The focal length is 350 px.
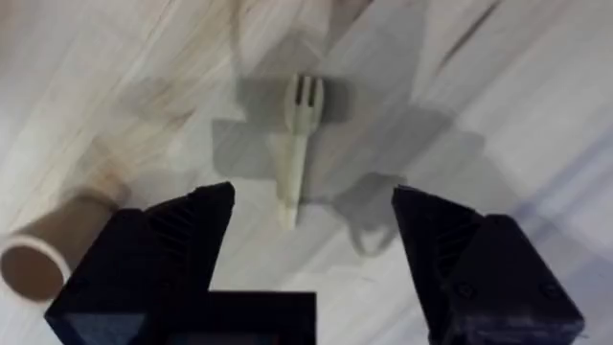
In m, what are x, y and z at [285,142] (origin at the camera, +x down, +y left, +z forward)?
(-0.018, 0.017, 0.248)

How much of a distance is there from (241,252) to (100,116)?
5.72 inches

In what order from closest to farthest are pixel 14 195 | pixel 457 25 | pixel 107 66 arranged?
pixel 457 25 → pixel 107 66 → pixel 14 195

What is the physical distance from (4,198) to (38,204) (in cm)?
2.9

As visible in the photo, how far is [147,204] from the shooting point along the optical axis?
0.273 meters

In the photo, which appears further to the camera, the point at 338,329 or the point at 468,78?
the point at 338,329

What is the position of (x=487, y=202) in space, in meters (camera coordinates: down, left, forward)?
(0.025, -0.125, 0.249)

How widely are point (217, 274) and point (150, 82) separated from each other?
0.515 feet

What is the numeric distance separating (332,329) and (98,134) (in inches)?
9.45

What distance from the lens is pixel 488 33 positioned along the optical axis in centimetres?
21.7

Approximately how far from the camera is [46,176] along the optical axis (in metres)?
0.272

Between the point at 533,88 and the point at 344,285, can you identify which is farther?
the point at 344,285

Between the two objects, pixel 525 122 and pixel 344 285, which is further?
pixel 344 285

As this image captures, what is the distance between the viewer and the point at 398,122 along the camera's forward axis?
237 mm

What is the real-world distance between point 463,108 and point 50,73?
0.286 m

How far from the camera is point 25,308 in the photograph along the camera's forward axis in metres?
0.314

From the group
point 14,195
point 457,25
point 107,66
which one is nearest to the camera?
point 457,25

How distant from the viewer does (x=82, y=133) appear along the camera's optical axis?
259 mm

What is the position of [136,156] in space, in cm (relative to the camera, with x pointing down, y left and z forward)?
(-0.8, 13.0, 26.1)

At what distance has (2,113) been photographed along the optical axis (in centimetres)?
25.9

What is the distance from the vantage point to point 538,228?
0.252 metres

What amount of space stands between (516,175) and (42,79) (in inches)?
13.37

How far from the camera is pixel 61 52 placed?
242 millimetres
